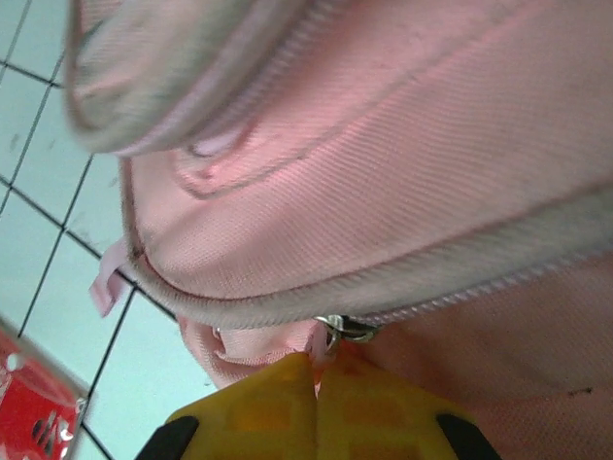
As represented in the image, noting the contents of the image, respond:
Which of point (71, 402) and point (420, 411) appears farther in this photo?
point (71, 402)

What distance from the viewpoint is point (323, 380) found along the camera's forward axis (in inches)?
2.96

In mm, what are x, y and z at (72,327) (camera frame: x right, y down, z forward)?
(-168, 70, 271)

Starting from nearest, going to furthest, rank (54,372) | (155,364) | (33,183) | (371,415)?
(371,415)
(155,364)
(54,372)
(33,183)

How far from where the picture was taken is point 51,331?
11.08 inches

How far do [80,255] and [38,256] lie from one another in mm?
56

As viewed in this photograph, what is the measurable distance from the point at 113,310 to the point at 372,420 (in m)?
0.24

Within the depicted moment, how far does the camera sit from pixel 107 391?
244mm

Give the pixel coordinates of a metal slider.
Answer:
[344, 328]

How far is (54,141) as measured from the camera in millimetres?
321

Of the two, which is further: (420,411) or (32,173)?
(32,173)

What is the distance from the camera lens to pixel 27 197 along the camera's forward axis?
0.33m

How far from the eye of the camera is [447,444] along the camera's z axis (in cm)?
5.5

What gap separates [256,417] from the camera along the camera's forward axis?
0.07 m

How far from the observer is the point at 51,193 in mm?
311

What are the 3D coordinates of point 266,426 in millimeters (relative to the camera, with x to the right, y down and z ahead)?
(-6, 32, 62)

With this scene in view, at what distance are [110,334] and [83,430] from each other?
65 millimetres
